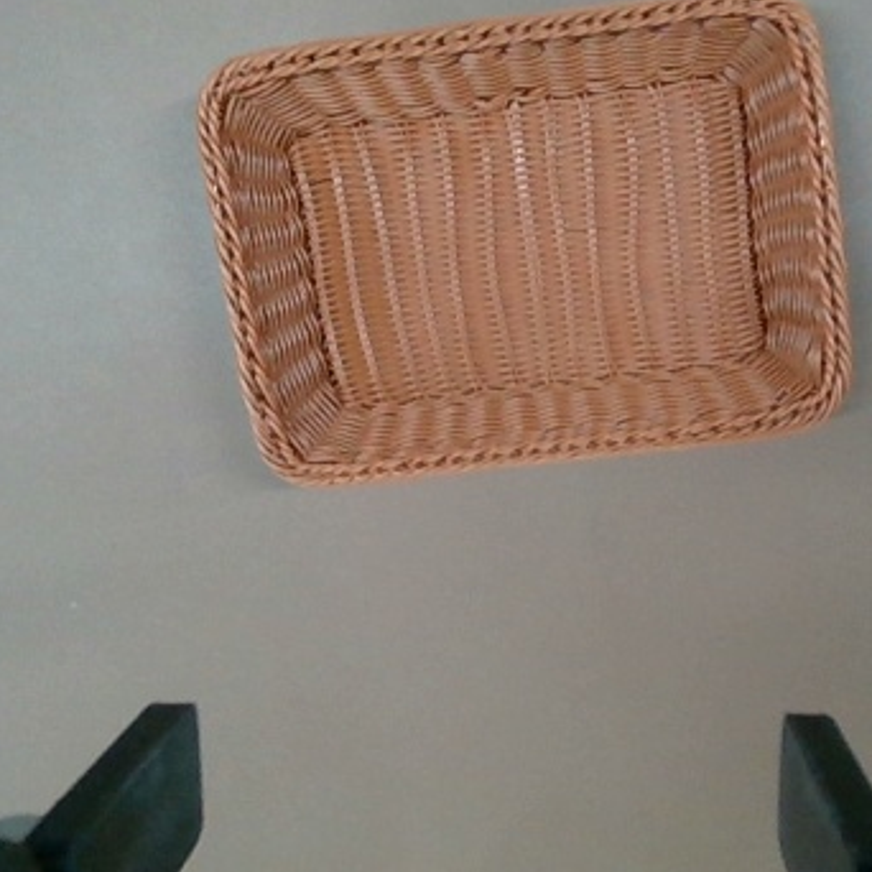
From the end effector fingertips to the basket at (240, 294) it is 44.4 centimetres.
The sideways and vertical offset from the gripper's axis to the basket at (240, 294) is 16.7 centimetres to the left and 8.3 centimetres up.
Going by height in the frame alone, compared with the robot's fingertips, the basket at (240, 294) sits higher.
